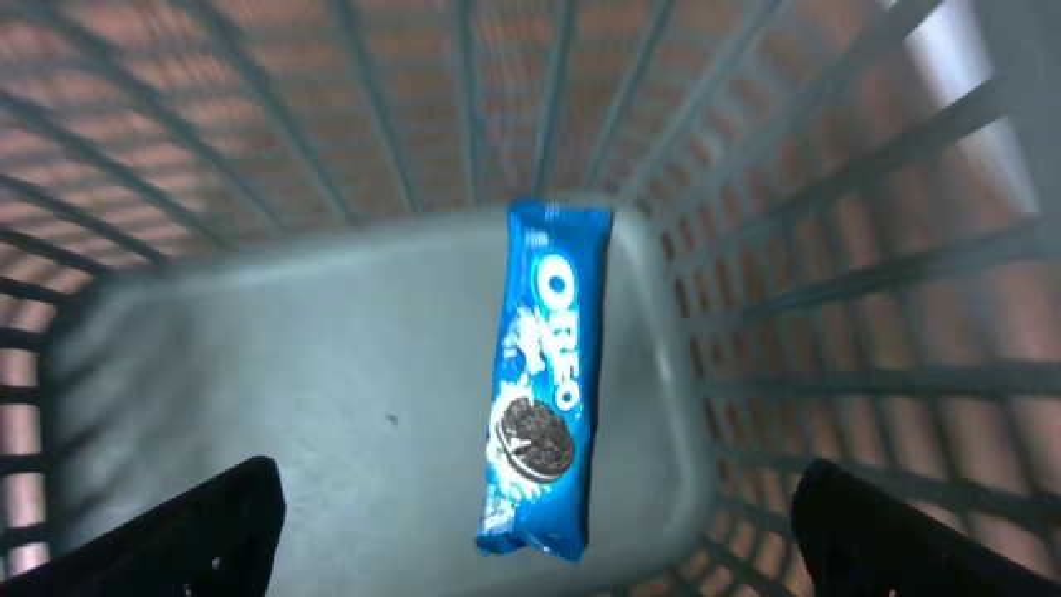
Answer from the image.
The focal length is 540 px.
Not the length, the width: how wide is the blue packet? Report lengths in m. Digits only. 0.062
Give me the depth of the blue packet. Report lengths in m. Digits only. 0.320
The blue packet — real length? Report lengths in m. Digits only. 0.203
How far is the grey basket from me, looking through this camera? Report lengths in m. Digits only. 0.207
